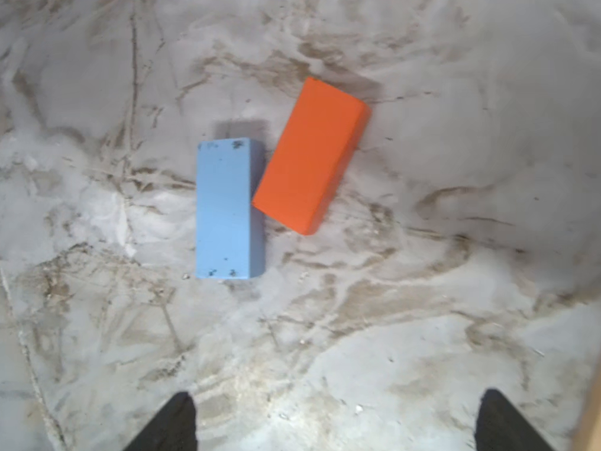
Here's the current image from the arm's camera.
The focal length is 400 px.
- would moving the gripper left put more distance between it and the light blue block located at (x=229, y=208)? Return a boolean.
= false
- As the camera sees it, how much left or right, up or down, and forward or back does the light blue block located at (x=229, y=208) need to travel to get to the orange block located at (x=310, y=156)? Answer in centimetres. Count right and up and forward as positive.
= [+3.8, +2.1, -1.0]
